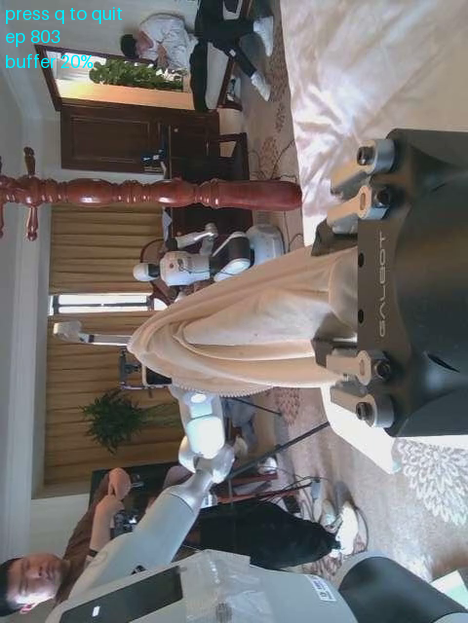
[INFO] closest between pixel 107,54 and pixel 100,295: pixel 107,54
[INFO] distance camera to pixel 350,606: 0.5 metres
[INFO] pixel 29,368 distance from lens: 4.2 metres
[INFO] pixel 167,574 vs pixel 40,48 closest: pixel 167,574
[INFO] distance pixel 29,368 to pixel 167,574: 4.4 metres
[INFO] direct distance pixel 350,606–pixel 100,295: 5.2 metres
